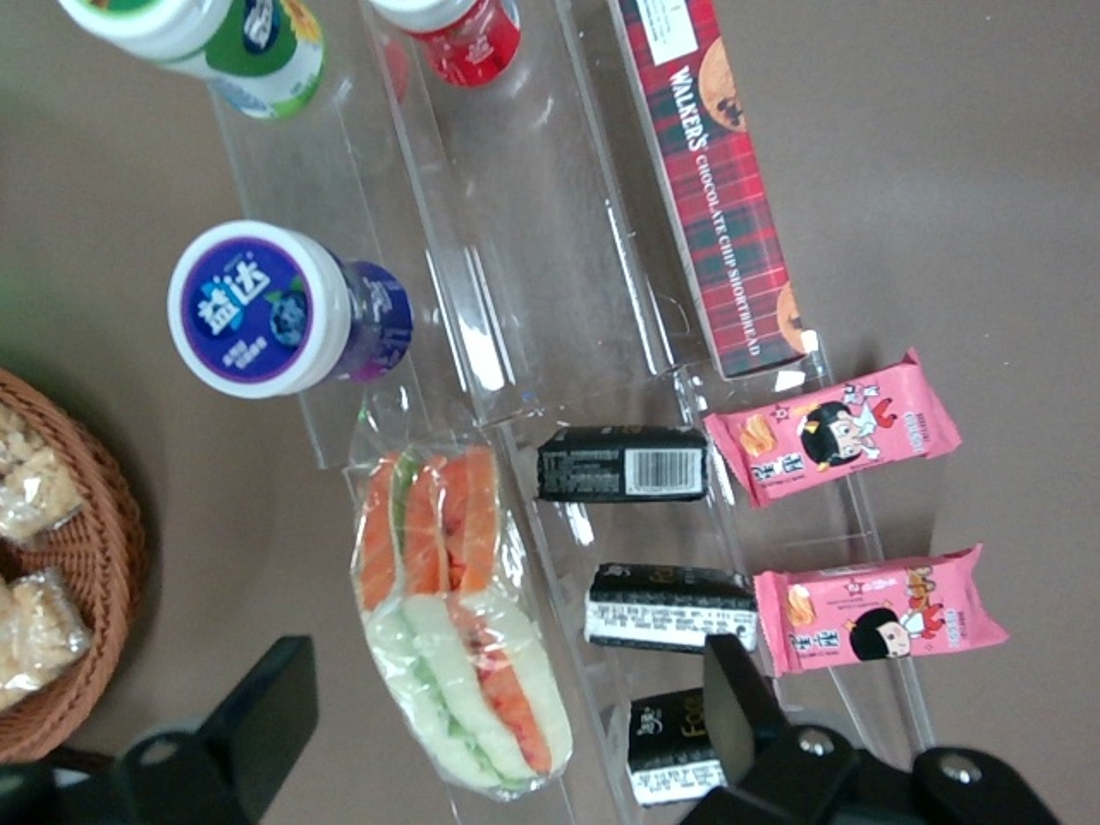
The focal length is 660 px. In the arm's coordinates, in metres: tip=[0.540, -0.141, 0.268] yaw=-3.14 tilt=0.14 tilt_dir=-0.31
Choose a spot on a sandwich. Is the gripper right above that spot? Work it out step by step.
Sandwich: pixel (451, 621)
Spot straight below the gripper: (603, 460)
Error right in the image ≈ -0.026 m
Error up in the image ≈ -0.009 m
Image right, in the arm's axes = (cos(yaw), sin(yaw)) = (cos(-3.14), sin(-3.14)) = (-1.000, -0.002)
Image up, in the arm's axes = (-sin(yaw), cos(yaw)) = (0.002, -1.000)
Move = error right × image right + error up × image up = -0.026 × (-1.000, -0.002) + (-0.009) × (0.002, -1.000) = (0.026, 0.009) m
Target = tip + move = (0.540, -0.141) + (0.026, 0.009) = (0.566, -0.132) m
Distance to move = √(0.026² + 0.009²) = 0.028 m
Lined up (within 0.02 m)? 0.028 ≥ 0.02, so no
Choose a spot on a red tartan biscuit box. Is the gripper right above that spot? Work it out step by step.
Red tartan biscuit box: pixel (714, 189)
Spot straight below the gripper: (603, 460)
Error right in the image ≈ 0.059 m
Error up in the image ≈ 0.140 m
Image right, in the arm's axes = (cos(yaw), sin(yaw)) = (cos(-3.14), sin(-3.14)) = (-1.000, -0.002)
Image up, in the arm's axes = (-sin(yaw), cos(yaw)) = (0.002, -1.000)
Move = error right × image right + error up × image up = 0.059 × (-1.000, -0.002) + 0.140 × (0.002, -1.000) = (-0.059, -0.140) m
Target = tip + move = (0.540, -0.141) + (-0.059, -0.140) = (0.481, -0.281) m
Distance to move = √((-0.059)² + (-0.140)²) = 0.152 m
Lined up (within 0.02 m)? 0.152 ≥ 0.02, so no
